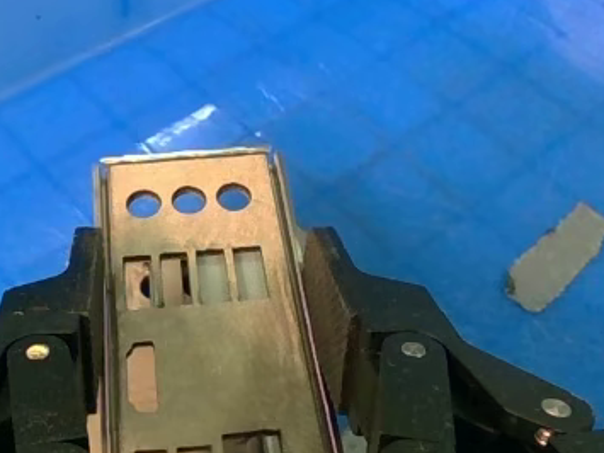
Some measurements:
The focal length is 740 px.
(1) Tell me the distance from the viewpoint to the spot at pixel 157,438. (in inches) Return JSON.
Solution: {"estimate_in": 5.6}
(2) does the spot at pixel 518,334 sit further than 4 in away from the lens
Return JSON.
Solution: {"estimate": true}
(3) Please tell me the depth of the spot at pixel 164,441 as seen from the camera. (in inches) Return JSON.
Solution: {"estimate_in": 5.6}
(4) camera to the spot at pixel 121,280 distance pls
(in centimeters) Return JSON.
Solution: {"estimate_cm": 16.3}
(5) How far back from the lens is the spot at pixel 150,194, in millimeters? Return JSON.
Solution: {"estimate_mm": 180}
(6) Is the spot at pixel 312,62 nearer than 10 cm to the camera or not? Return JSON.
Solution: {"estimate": false}
